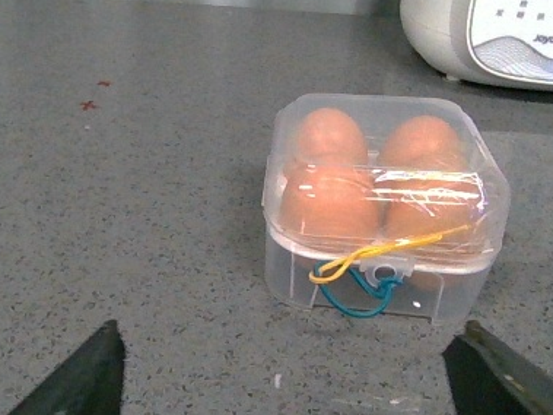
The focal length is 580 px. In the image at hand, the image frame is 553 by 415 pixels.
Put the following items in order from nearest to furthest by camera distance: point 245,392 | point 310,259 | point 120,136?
1. point 245,392
2. point 310,259
3. point 120,136

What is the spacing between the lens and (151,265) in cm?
27.1

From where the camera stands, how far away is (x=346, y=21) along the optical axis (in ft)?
2.32

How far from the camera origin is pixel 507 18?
46.5 cm

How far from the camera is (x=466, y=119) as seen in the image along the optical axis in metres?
0.29

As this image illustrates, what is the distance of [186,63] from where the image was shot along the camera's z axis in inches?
20.74

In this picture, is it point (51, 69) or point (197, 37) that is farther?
point (197, 37)

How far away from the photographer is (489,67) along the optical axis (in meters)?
0.49

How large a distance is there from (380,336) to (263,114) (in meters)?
0.23

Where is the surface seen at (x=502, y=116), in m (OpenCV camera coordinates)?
(0.180, -0.073, 0.479)

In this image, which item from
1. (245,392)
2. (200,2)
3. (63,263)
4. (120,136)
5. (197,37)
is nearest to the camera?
(245,392)

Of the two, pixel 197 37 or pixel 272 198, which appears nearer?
pixel 272 198

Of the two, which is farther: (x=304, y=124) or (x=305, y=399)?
(x=304, y=124)

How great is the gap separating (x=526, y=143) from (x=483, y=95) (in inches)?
3.61

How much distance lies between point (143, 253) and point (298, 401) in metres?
0.11

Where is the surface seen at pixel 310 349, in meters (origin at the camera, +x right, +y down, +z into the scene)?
(0.013, 0.057, 0.236)

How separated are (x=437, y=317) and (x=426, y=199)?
0.05 meters

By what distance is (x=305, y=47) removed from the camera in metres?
0.60

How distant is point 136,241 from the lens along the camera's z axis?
0.29 metres

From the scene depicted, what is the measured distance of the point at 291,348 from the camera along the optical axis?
0.24 m

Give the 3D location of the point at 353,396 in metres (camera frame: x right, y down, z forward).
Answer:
(0.029, 0.070, 0.218)

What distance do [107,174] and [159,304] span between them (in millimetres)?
121

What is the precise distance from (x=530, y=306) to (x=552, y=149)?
19.5cm
